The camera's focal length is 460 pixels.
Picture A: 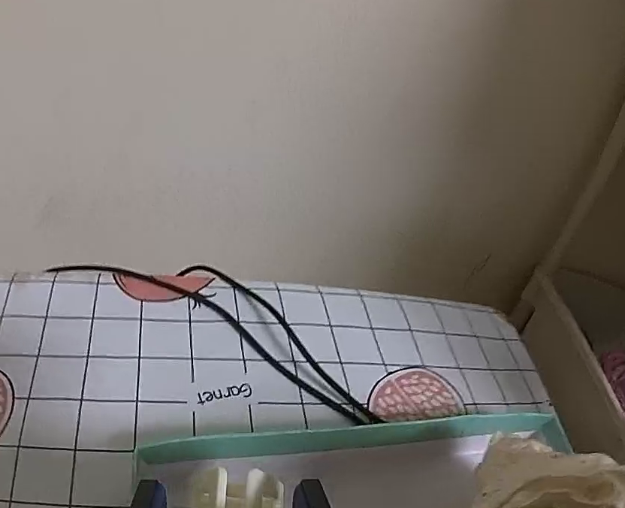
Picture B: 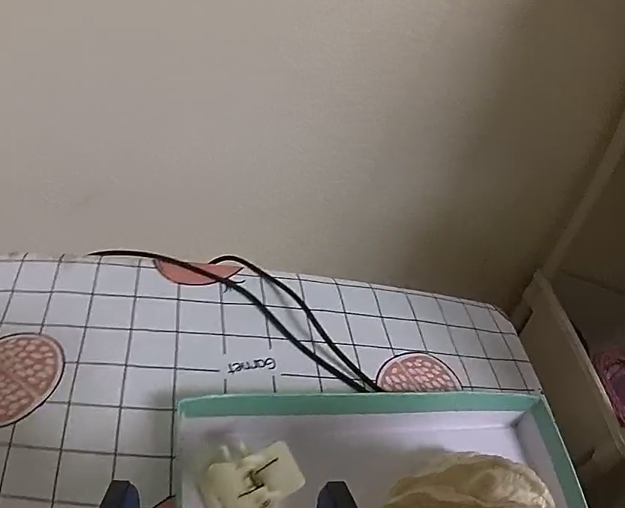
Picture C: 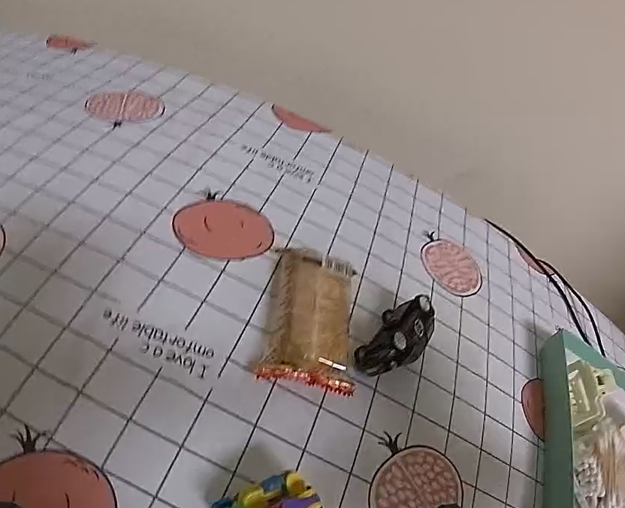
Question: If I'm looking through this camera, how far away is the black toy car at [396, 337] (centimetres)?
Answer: Approx. 26.0 centimeters

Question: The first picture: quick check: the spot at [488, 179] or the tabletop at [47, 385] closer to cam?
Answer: The tabletop at [47, 385]

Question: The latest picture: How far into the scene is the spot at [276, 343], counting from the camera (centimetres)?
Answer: Approx. 24.8 centimeters

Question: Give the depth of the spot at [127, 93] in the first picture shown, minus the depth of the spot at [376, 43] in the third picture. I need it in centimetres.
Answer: -19.3 centimeters

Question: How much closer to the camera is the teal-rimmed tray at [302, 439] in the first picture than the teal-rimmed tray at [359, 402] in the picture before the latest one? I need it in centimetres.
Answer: 4.5 centimeters

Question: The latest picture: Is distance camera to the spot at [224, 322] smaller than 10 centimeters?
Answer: No

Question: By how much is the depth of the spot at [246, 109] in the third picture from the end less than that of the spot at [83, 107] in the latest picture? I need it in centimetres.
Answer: 6.0 centimeters

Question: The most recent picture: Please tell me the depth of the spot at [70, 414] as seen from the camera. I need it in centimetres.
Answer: Approx. 19.0 centimeters

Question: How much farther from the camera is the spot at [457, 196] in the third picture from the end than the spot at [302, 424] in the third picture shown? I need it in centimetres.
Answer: 14.5 centimeters

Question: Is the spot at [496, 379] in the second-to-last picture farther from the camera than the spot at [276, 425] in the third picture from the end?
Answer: Yes

